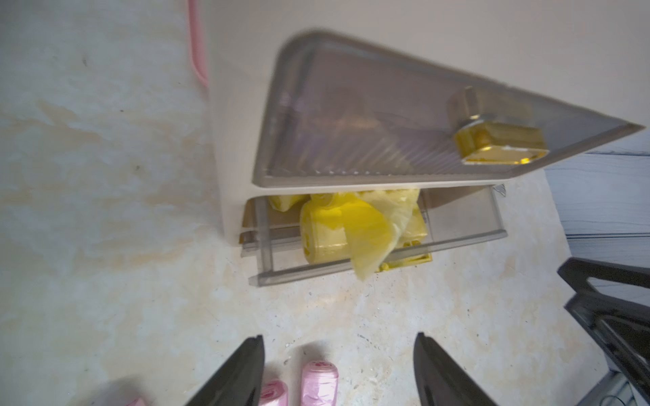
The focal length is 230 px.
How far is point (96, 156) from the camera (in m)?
0.20
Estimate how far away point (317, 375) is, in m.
0.21
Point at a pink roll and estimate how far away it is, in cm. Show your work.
Pixel: (319, 388)
Edges: (302, 382), (337, 384)
Apparent span = sqrt((337 - 302)^2 + (384 - 382)^2) = 35 px
Physical span ≈ 3.3 cm
Depth = focal length * physical span / apparent span = 230 * 3.3 / 35 = 21.7 cm
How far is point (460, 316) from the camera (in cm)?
33.5
